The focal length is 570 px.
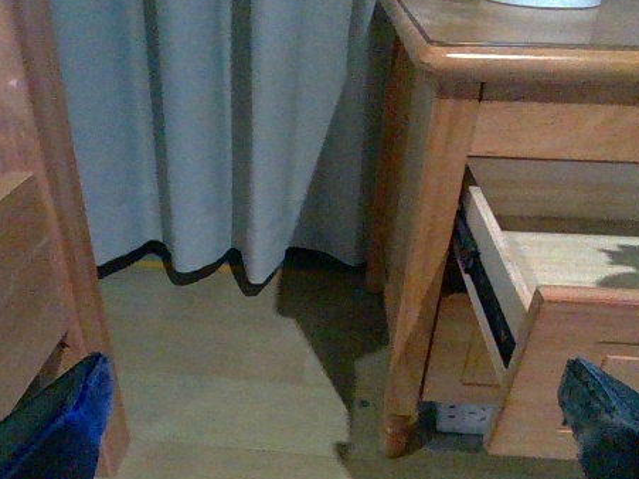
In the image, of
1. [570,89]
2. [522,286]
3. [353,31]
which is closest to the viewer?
[522,286]

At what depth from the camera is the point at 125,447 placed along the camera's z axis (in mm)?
668

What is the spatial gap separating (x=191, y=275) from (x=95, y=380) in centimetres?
93.4

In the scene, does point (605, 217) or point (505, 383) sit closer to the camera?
point (505, 383)

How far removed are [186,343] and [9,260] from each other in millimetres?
461

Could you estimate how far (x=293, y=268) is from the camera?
1.042 meters

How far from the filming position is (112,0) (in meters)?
0.745

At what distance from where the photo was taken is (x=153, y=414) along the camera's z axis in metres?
0.723

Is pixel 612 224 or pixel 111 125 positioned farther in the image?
pixel 111 125

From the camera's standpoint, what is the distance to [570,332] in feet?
1.062

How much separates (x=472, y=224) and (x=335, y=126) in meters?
0.460

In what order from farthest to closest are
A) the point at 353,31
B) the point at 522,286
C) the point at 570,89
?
the point at 353,31
the point at 570,89
the point at 522,286

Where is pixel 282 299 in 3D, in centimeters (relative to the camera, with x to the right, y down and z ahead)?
(-6.3, 10.2, 95.8)

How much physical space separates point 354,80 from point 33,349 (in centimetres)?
57.2

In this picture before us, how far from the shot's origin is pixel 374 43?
2.612 feet

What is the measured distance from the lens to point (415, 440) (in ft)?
2.337

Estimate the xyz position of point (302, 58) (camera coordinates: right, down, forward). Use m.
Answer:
(-0.025, -0.251, 0.796)

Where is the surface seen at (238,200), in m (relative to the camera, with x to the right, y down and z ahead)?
(-0.131, -0.063, 0.913)

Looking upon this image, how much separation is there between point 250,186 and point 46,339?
1.469 ft

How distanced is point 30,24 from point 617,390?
0.450 metres

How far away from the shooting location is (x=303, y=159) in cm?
89.8

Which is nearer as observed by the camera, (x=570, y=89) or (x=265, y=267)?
(x=570, y=89)

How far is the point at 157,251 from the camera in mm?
1051
